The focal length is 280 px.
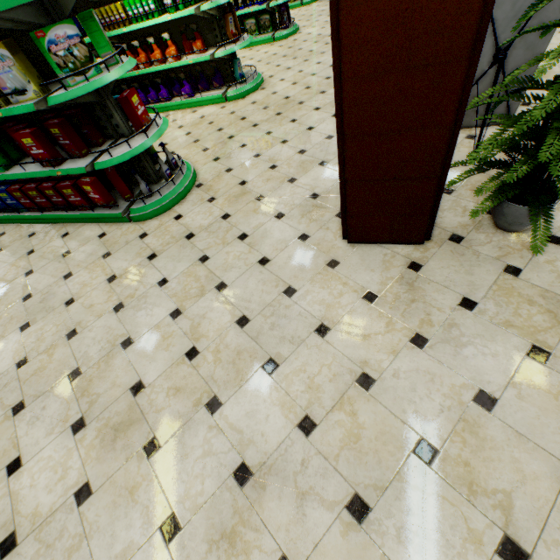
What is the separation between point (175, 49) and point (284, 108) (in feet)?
7.60

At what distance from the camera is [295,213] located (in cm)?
287

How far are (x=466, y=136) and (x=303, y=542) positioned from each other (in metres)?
3.84

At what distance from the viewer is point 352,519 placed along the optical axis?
1.35 metres

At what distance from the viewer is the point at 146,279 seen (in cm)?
273

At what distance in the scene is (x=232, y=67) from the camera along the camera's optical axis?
539 cm

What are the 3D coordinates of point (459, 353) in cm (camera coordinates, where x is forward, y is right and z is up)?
(171, 110, -45)

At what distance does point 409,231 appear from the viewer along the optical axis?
7.21 ft

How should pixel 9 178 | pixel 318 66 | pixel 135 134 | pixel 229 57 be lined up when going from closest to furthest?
pixel 135 134, pixel 9 178, pixel 229 57, pixel 318 66

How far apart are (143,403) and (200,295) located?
3.03 ft

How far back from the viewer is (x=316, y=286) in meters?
2.25

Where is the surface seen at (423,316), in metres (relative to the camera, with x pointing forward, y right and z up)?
(1.90, 0.98, -0.25)

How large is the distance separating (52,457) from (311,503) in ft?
5.63

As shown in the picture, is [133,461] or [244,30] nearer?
[133,461]

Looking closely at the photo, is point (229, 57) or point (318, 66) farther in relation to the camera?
point (318, 66)

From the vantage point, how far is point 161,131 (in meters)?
3.12

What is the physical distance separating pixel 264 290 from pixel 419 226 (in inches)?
51.5

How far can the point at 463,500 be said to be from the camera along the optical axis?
1309 mm

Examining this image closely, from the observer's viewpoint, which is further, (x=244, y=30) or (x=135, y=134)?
(x=244, y=30)

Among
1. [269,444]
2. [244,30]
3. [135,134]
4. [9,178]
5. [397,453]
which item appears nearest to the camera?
[397,453]

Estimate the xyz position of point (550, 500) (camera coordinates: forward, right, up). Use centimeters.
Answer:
(125, 121, -98)

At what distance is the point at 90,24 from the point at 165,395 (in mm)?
3256

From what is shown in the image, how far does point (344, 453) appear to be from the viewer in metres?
1.52
